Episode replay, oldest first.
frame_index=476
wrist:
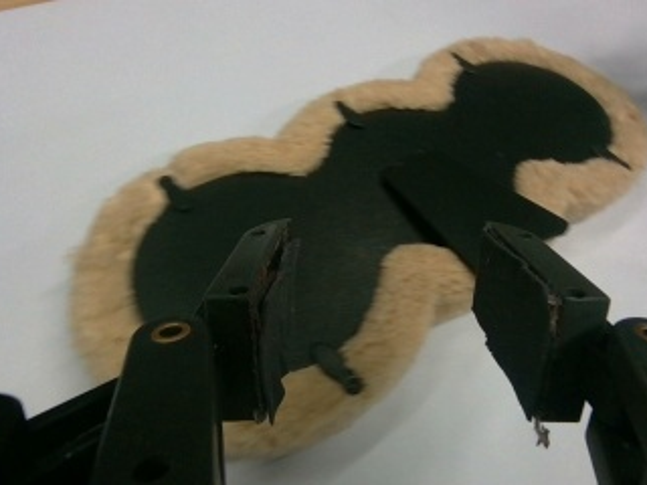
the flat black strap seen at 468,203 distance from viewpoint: 18.1 centimetres
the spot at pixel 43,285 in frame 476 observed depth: 18.4 centimetres
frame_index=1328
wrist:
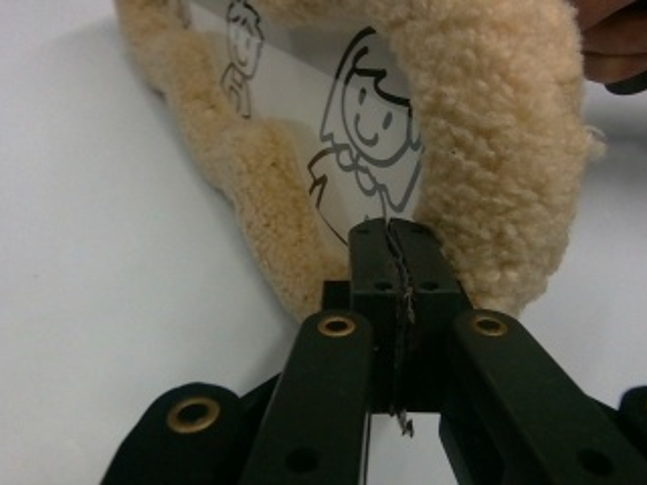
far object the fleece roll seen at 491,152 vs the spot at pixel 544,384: The fleece roll seen at 491,152
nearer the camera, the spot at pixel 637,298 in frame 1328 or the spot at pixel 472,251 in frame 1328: The spot at pixel 472,251 in frame 1328
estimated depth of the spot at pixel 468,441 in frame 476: 15.5 centimetres
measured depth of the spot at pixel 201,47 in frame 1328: 21.6 centimetres
